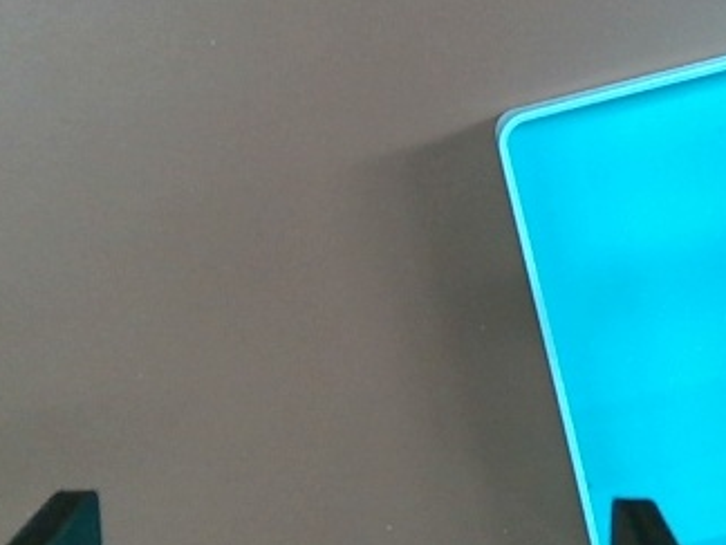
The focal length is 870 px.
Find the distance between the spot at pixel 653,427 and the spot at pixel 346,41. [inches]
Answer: I'd say 11.9 inches.
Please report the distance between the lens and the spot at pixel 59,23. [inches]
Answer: About 19.2 inches from the camera.
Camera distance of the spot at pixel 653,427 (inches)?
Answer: Around 21.4 inches.
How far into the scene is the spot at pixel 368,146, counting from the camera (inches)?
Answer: Close to 19.7 inches.
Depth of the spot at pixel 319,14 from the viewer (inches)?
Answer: That's 19.0 inches.
